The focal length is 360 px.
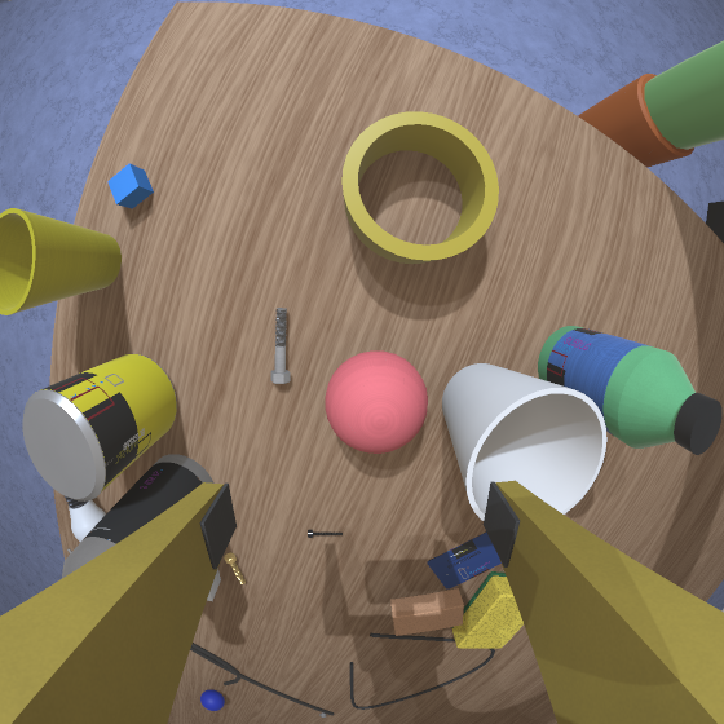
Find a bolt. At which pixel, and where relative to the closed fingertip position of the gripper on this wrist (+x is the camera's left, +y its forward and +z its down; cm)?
(281, 349), offset (5.6, 14.7, -5.2)

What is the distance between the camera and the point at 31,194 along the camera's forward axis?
826 mm

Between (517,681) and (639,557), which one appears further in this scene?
(517,681)

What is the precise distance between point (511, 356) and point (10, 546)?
2606 millimetres

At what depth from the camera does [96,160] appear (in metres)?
0.216

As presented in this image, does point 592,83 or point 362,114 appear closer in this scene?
point 362,114

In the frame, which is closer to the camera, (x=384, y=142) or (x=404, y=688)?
(x=384, y=142)

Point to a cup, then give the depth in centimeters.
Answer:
(526,438), 23.6 centimeters

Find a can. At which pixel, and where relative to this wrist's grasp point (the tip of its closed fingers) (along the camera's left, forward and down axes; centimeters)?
[97,423], offset (14.8, 6.3, -0.9)

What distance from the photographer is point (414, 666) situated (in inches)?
13.96

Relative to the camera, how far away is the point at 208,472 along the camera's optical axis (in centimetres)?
27.9

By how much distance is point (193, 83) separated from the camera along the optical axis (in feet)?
0.678

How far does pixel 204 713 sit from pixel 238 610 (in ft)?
1.414

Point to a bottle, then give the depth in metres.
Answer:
(632,388), 0.158 metres

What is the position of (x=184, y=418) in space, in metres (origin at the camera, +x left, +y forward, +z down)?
(0.145, 0.268, 0.046)

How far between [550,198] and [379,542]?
325mm

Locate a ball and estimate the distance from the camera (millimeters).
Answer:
(376, 402), 200 millimeters

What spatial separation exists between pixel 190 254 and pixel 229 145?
8.7cm

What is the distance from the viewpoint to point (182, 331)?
25.2cm

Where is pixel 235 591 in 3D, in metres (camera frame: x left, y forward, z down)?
(0.134, 0.313, 0.243)

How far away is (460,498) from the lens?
0.290 m

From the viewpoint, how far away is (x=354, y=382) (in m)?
0.206
